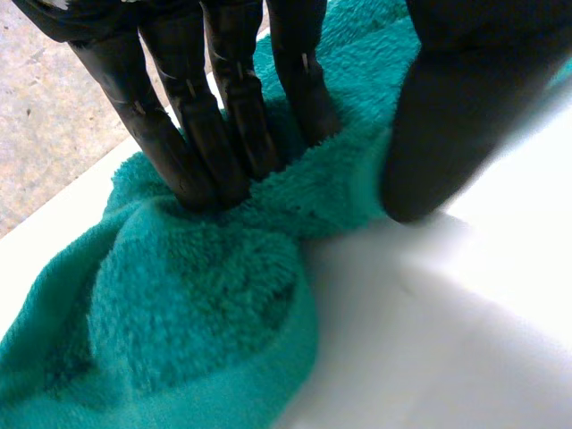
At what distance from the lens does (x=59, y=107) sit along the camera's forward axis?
0.47m

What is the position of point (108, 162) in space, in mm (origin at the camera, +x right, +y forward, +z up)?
(-235, 459, 73)

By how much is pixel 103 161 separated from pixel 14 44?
0.17 m

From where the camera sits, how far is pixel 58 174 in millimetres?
492

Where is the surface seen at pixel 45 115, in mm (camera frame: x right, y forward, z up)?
(-324, 466, 136)

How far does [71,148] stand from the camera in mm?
492

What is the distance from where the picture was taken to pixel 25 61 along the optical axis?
0.44 metres

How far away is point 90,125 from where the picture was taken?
0.50 meters

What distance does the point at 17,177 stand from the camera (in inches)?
18.36

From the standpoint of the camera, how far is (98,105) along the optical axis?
49.7 centimetres

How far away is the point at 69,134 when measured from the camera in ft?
1.59

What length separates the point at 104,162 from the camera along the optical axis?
0.47 metres

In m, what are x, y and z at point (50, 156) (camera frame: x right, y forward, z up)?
(-0.327, 0.481, 0.084)

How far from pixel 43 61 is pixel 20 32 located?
1.40 inches
